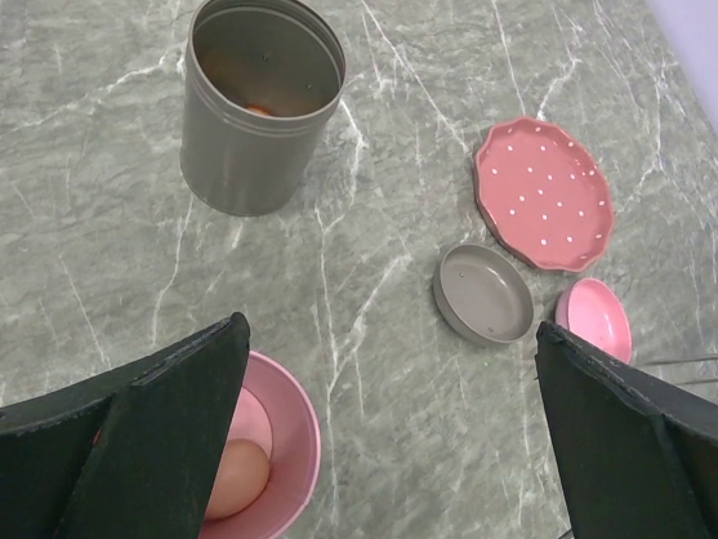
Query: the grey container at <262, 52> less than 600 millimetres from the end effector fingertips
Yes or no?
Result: Yes
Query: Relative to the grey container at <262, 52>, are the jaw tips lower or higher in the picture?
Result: Lower
